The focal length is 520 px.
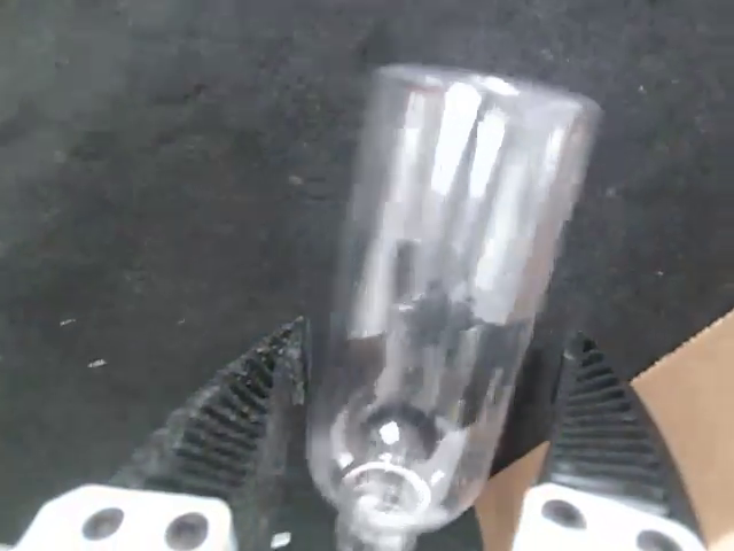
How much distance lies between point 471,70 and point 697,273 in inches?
3.00

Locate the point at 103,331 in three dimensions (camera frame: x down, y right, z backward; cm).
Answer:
(1.6, -6.6, -13.5)

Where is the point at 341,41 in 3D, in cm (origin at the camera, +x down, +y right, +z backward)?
(-5.1, -0.4, -11.7)

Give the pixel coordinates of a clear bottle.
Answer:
[459,230]

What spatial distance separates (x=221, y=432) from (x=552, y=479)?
5.7 cm

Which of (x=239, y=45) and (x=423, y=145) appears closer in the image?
(x=423, y=145)

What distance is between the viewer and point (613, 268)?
0.429 feet

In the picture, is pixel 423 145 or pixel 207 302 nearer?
pixel 423 145

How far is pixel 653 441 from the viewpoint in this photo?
0.088 m

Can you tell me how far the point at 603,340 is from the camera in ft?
0.445

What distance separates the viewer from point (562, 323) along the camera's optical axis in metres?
0.134

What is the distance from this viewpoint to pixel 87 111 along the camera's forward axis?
12.1cm

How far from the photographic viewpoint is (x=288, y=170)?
12.4 cm

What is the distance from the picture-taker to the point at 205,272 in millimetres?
131

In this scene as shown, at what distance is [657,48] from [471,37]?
4.2cm

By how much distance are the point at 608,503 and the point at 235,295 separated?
0.303 feet

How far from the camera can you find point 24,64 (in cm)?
11.8

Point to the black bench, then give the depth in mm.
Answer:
(138, 172), 124 mm
